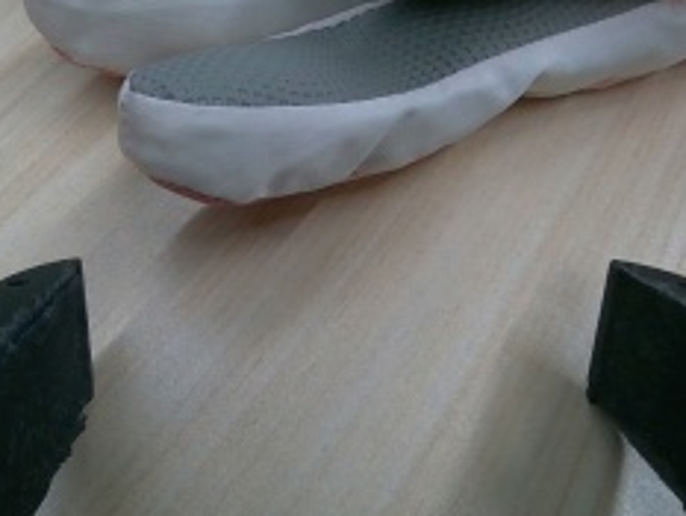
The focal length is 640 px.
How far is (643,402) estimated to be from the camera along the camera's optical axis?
84 mm

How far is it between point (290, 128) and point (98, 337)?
48 millimetres

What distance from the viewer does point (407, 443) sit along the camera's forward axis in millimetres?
102

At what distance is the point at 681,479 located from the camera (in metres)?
0.080

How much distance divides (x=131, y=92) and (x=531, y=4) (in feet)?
0.247

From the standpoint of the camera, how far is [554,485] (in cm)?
10.1

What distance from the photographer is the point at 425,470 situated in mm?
100

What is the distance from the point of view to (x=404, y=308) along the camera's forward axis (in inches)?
4.42

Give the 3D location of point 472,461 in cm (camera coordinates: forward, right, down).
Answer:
(10.2, 2.0, 3.2)

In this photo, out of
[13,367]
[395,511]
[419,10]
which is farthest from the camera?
[419,10]

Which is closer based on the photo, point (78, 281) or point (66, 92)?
point (78, 281)

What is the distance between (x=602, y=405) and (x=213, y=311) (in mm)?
65

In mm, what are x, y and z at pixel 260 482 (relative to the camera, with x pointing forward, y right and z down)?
(97, -13, 34)

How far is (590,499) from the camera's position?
0.101m

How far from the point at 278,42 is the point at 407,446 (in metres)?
0.071

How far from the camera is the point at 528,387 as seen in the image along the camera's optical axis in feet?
0.354

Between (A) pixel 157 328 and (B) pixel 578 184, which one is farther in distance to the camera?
(B) pixel 578 184

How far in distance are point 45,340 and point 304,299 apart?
4.8cm

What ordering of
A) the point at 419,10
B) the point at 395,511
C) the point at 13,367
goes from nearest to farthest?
1. the point at 13,367
2. the point at 395,511
3. the point at 419,10

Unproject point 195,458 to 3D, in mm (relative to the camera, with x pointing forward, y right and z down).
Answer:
(97, -23, 31)

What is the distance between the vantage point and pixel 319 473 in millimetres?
98
